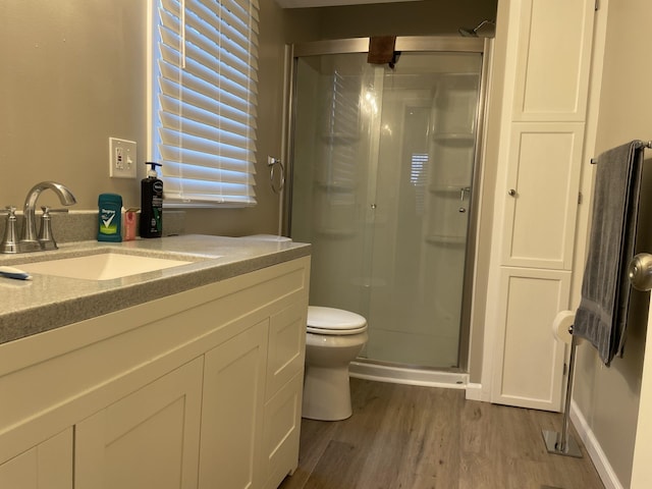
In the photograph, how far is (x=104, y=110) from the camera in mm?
1442

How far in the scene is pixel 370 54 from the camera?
2762 mm

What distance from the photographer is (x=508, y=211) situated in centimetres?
236

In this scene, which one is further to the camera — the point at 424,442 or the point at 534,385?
the point at 534,385

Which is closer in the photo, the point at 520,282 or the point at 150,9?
the point at 150,9

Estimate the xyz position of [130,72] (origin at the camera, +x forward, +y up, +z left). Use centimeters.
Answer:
(154, 56, 63)

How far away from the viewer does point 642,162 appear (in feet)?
5.10

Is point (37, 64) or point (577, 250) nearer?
point (37, 64)

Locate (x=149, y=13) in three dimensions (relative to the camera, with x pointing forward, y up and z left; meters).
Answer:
(1.60, 0.78, 0.60)

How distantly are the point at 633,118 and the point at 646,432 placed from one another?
1505 millimetres

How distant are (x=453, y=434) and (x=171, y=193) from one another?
1579 millimetres

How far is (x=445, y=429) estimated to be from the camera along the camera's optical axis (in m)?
2.15

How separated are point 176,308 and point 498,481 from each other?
147cm

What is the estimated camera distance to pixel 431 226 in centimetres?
312

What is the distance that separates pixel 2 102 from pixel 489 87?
7.14 ft

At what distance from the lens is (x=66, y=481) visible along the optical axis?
700 mm

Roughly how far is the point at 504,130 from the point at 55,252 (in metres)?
2.04

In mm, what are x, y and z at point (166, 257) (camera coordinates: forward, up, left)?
(1300, -35, 436)

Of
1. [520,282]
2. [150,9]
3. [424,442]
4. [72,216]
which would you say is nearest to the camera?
[72,216]

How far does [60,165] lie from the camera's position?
1.31 meters

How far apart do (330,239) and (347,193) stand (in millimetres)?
340

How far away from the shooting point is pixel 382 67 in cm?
293

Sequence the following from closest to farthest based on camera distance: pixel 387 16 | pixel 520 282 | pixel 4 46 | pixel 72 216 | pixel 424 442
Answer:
pixel 4 46, pixel 72 216, pixel 424 442, pixel 520 282, pixel 387 16
